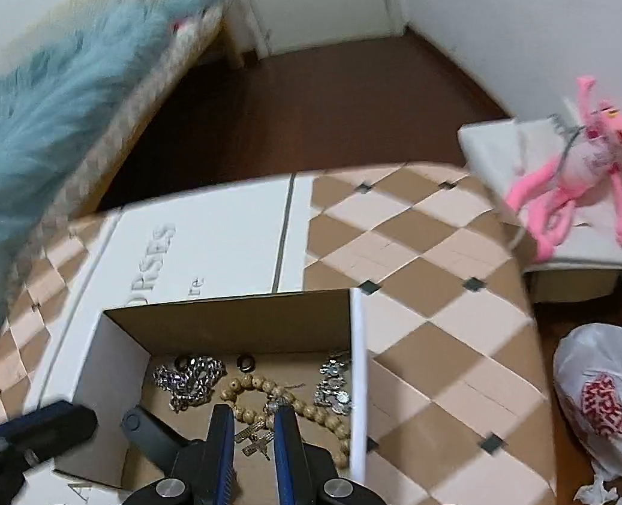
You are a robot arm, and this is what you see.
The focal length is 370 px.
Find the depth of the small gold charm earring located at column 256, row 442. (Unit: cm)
The depth is 21 cm.
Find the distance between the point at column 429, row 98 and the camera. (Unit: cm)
Estimated at 140 cm.
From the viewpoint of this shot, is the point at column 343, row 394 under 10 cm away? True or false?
False
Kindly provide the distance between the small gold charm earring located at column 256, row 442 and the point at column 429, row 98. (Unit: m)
My estimate is 1.52 m.
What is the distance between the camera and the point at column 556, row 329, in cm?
Depth: 66 cm.
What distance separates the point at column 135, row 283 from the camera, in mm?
Looks like 340 mm.
